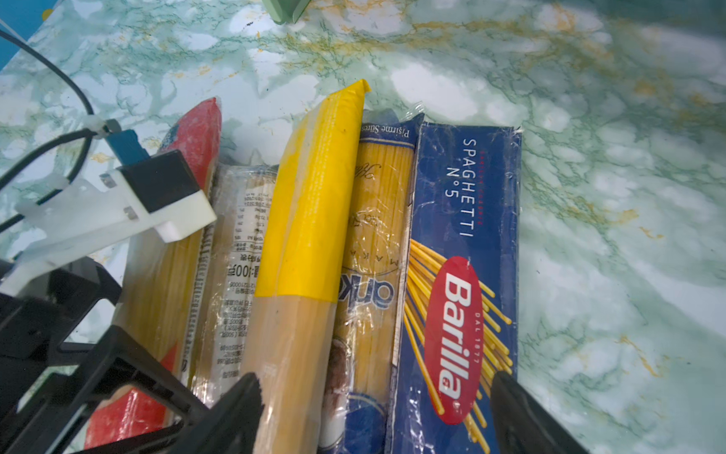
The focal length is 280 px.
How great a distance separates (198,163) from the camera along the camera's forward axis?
0.731 ft

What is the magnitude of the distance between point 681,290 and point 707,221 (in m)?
0.05

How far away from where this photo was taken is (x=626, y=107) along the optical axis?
0.21m

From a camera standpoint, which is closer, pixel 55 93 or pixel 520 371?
pixel 520 371

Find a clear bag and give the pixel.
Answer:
(237, 250)

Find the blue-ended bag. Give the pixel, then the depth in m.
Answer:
(376, 225), 0.190 m

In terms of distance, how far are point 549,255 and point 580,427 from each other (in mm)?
99

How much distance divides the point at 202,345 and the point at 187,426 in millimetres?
75

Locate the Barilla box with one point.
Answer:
(464,242)

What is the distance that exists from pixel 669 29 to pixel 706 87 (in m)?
0.06

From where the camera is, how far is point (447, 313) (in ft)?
0.54

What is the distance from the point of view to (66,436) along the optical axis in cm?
11.9

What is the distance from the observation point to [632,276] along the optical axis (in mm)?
179

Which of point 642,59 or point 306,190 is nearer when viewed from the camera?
point 306,190

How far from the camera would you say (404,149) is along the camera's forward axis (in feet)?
0.67

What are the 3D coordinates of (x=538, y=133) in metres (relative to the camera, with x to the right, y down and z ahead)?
(0.139, -0.070, 0.218)

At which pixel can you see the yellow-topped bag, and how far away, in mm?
(315,200), 178 mm

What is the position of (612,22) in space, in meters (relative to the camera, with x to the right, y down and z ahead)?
(0.212, -0.164, 0.229)

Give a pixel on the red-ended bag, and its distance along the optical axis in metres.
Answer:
(193, 141), 0.226 metres

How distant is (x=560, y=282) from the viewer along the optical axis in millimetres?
188

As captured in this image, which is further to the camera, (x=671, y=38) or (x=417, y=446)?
(x=671, y=38)

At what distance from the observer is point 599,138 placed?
0.679 ft
